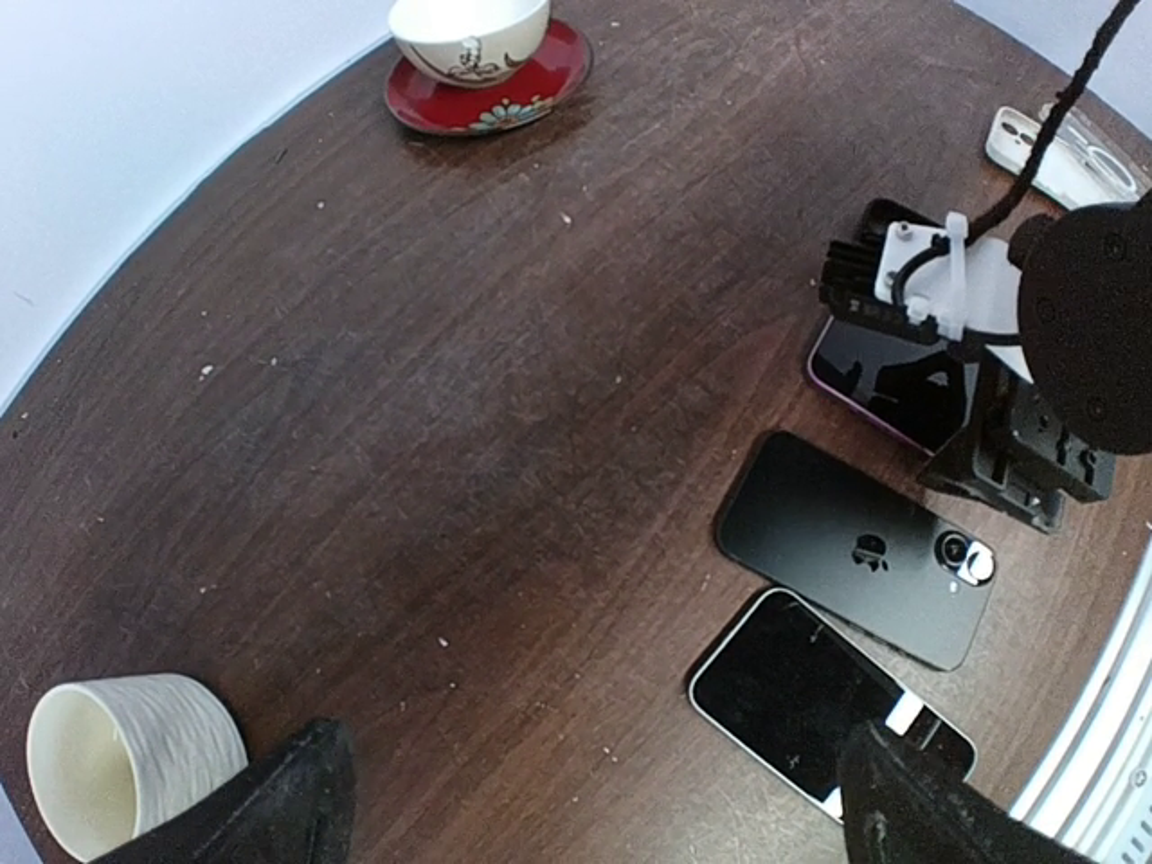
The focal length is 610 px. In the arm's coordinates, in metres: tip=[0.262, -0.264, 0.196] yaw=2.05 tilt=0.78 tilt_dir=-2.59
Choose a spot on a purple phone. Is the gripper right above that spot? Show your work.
Purple phone: pixel (909, 387)
Spot straight below the gripper: (627, 702)
Gap right in the image ≈ 0.158 m
Gap up in the image ≈ 0.155 m
Image right, in the arm's axes = (cos(yaw), sin(yaw)) = (cos(2.05), sin(2.05)) = (-0.461, 0.887)
Image up, in the arm's axes = (-sin(yaw), cos(yaw)) = (-0.887, -0.461)
Move = gap right × image right + gap up × image up = 0.158 × (-0.461, 0.887) + 0.155 × (-0.887, -0.461) = (-0.210, 0.069) m
Target = tip + move = (0.262, -0.264) + (-0.210, 0.069) = (0.052, -0.195) m
Distance to move = √((-0.210)² + 0.069²) = 0.221 m
Lined up (within 0.02 m)? 0.221 ≥ 0.02, so no
